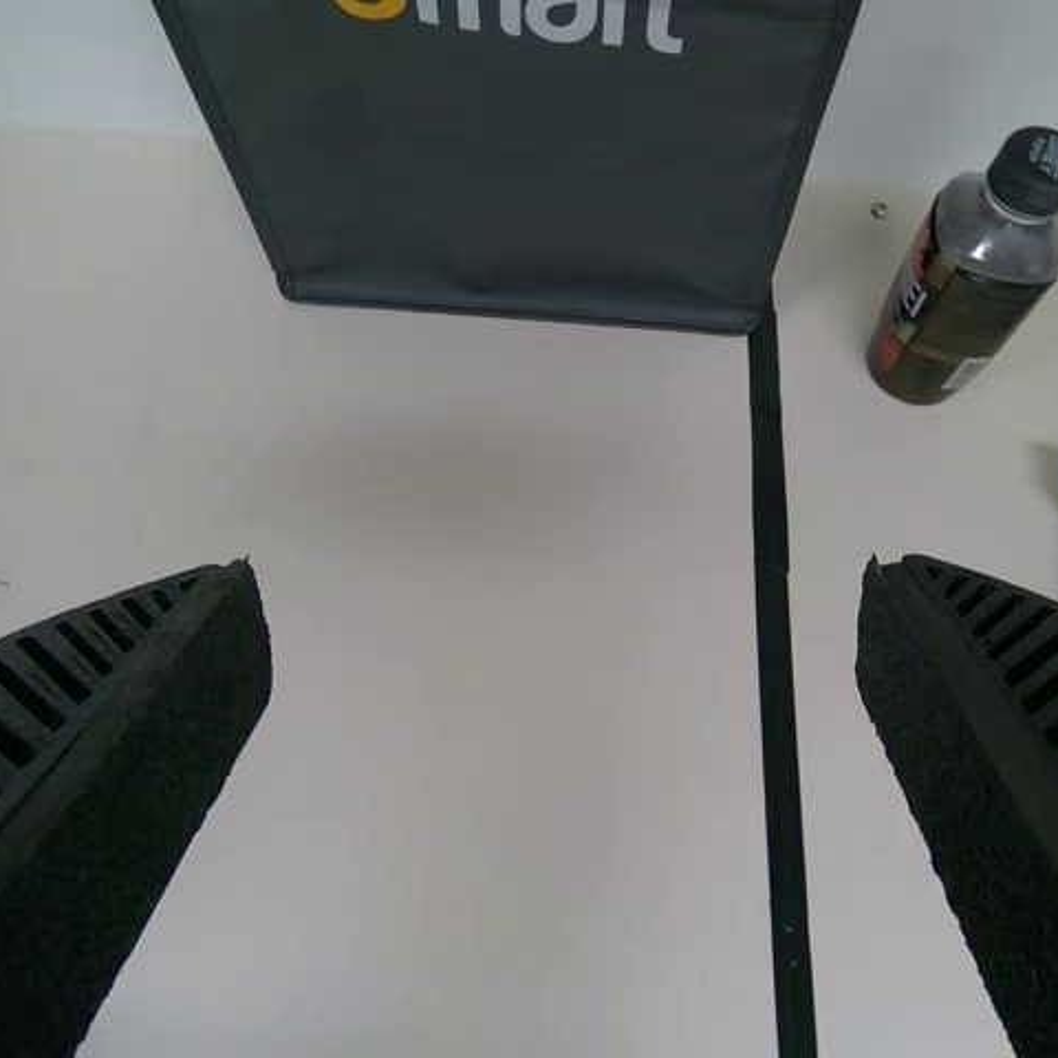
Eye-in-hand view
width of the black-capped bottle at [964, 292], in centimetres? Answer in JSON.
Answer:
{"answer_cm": 6.9}
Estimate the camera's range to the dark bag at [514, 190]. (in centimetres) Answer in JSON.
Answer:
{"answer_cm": 44.8}
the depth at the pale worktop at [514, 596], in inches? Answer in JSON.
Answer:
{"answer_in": 18.0}
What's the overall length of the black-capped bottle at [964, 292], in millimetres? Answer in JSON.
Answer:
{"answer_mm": 165}
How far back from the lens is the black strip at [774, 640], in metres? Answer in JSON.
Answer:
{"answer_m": 0.457}
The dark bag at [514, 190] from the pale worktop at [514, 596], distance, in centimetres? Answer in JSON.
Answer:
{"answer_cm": 21.1}
